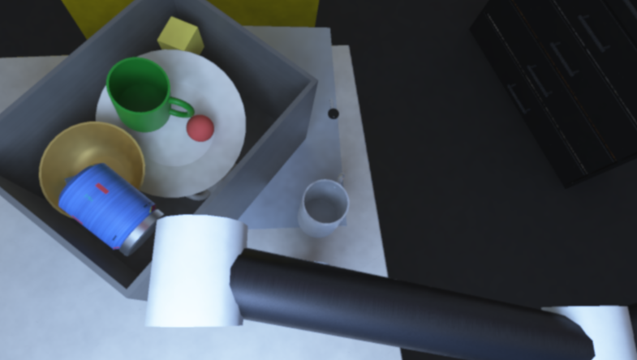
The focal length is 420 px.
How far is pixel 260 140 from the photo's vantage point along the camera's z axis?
1.973ft

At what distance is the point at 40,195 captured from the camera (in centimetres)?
73.6

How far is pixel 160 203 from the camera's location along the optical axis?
0.77 meters

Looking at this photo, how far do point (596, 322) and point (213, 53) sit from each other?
2.322 feet

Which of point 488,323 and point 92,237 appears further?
point 92,237

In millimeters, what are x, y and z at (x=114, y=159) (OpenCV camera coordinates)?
(-321, -32, 661)

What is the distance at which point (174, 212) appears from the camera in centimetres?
77.1

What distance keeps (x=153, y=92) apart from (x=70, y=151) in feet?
0.50

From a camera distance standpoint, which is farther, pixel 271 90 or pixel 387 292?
pixel 271 90

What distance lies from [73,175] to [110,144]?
0.07m

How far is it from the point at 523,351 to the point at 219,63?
0.68m

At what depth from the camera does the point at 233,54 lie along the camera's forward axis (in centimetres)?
73.8

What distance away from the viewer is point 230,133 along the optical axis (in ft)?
2.23

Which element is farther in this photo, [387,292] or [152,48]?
[152,48]

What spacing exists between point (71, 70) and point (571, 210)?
1772mm

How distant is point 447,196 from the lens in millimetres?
1650

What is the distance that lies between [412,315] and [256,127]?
56.2 centimetres

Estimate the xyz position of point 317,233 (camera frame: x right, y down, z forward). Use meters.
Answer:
(-0.001, 0.097, 0.754)

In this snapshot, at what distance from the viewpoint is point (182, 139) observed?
0.68 meters

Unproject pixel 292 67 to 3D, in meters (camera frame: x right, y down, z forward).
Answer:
(-0.040, -0.172, 0.646)

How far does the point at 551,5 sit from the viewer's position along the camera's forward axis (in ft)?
4.83
